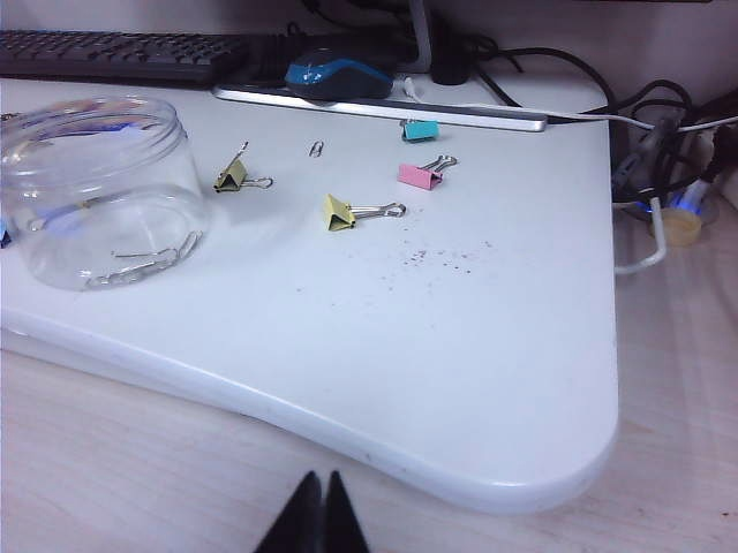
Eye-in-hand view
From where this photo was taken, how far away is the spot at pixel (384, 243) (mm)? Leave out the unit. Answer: 293
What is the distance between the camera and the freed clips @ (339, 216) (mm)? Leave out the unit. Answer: 306
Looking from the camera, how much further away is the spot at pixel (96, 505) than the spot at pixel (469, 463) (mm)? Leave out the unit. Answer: 54
